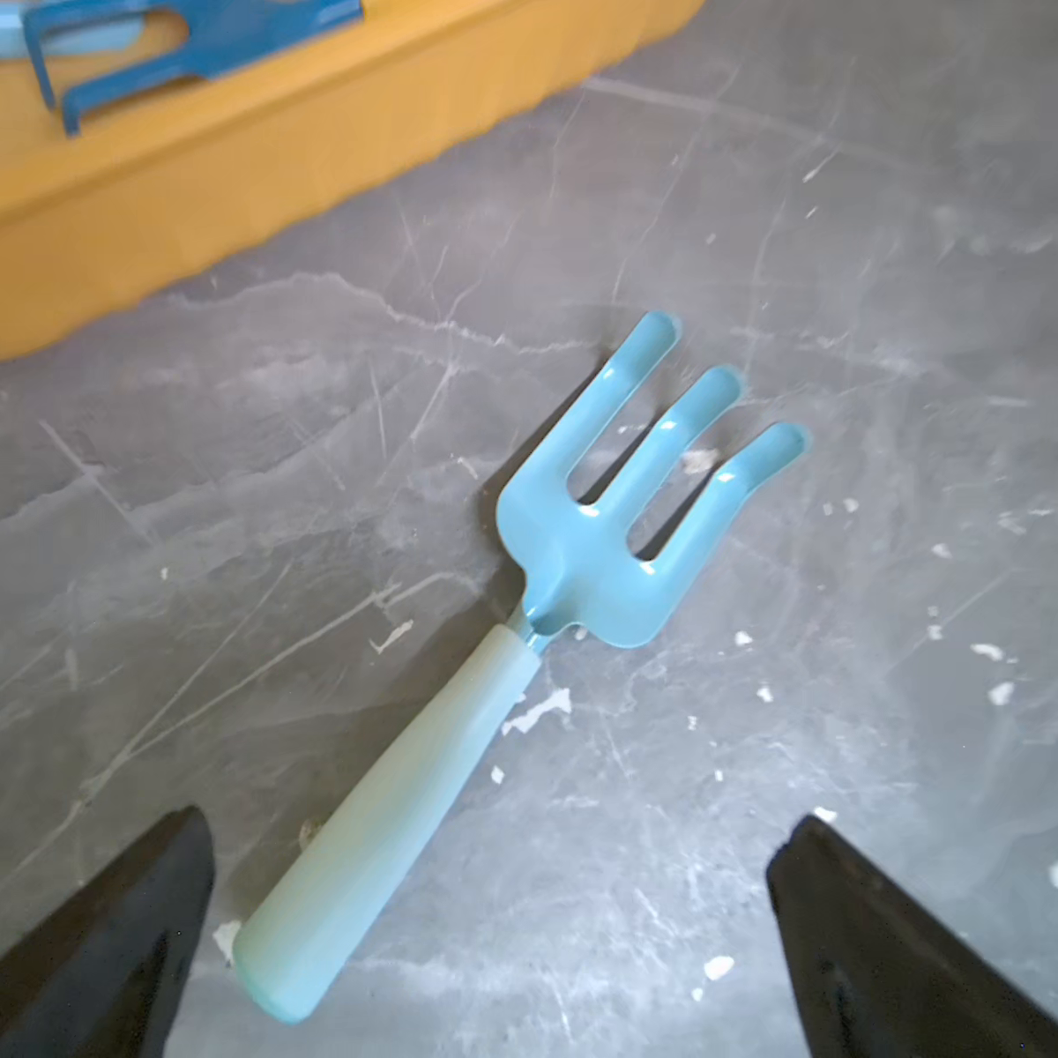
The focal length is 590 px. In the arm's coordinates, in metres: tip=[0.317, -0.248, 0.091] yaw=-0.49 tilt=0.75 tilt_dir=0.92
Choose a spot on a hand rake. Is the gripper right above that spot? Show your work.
Hand rake: at (545, 624)
Spot straight below the gripper: (442, 777)
Offset right in the image ≈ 0.032 m
Offset up in the image ≈ 0.041 m
Image right, in the arm's axes = (cos(yaw), sin(yaw)) = (cos(-0.49), sin(-0.49)) = (0.882, -0.471)
Image up, in the arm's axes = (-sin(yaw), cos(yaw)) = (0.471, 0.882)
Move = offset right × image right + offset up × image up = 0.032 × (0.882, -0.471) + 0.041 × (0.471, 0.882) = (0.048, 0.021) m
Goal = tip + move = (0.317, -0.248) + (0.048, 0.021) = (0.365, -0.227) m
Length of the move = √(0.048² + 0.021²) = 0.052 m
Lined up (within 0.02 m)? 0.052 ≥ 0.02, so no
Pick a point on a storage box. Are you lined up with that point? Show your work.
Storage box: at (87, 237)
Spot straight below the gripper: (442, 777)
Offset right in the image ≈ -0.095 m
Offset up in the image ≈ 0.126 m
Image right, in the arm's axes = (cos(yaw), sin(yaw)) = (cos(-0.49), sin(-0.49)) = (0.882, -0.471)
Image up, in the arm's axes = (-sin(yaw), cos(yaw)) = (0.471, 0.882)
Move = offset right × image right + offset up × image up = -0.095 × (0.882, -0.471) + 0.126 × (0.471, 0.882) = (-0.024, 0.156) m
Goal = tip + move = (0.317, -0.248) + (-0.024, 0.156) = (0.293, -0.092) m
Length of the move = √((-0.024)² + 0.156²) = 0.158 m
Lined up (within 0.02 m)? 0.158 ≥ 0.02, so no
